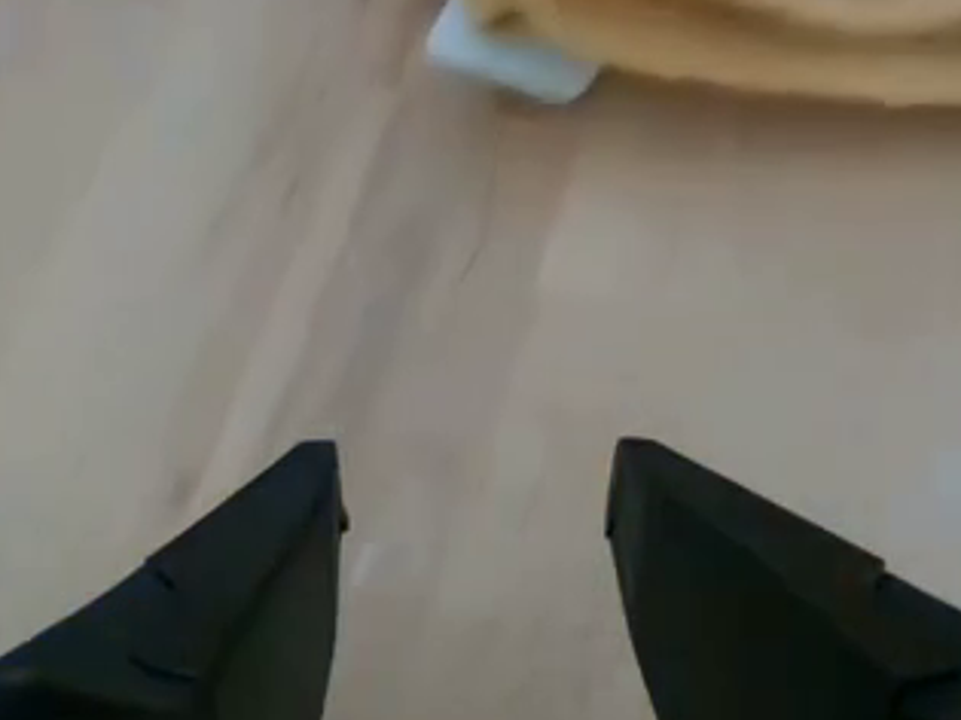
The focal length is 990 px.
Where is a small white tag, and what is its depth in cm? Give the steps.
Position in the image: (507, 59)
Edge pixels: (440, 16), (568, 99)
Size in pixels = sqrt((568 - 440)**2 + (99 - 16)**2) = 153 px
True size ~ 3.1 cm
Depth = focal length * true size / size in pixels = 990 * 3.1 / 153 = 20.1 cm
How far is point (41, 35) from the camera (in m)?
0.209
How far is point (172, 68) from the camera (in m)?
0.203
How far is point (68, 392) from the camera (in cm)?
17.9
